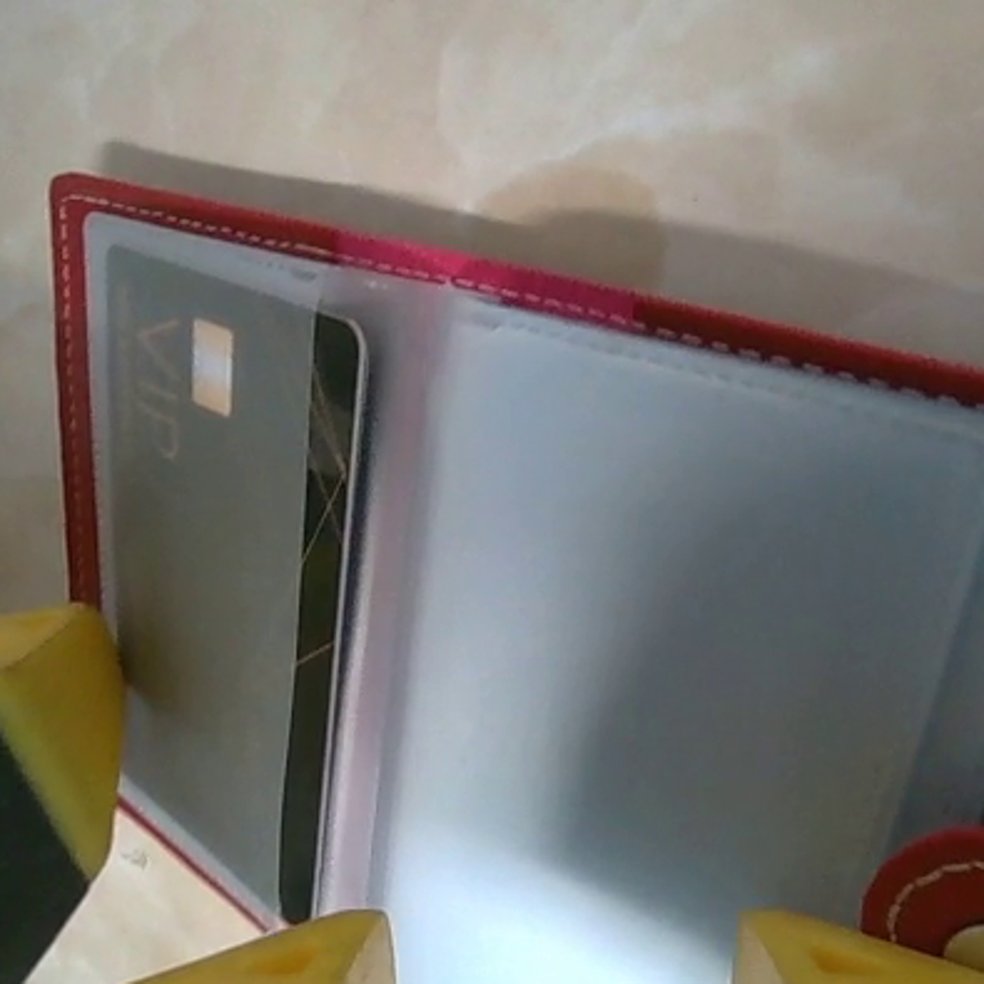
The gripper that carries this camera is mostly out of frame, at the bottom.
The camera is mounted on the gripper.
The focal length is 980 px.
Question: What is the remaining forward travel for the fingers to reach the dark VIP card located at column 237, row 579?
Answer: around 2.1 inches

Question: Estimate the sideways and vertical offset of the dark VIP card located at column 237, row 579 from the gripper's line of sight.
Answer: left 1.7 inches / up 0.6 inches

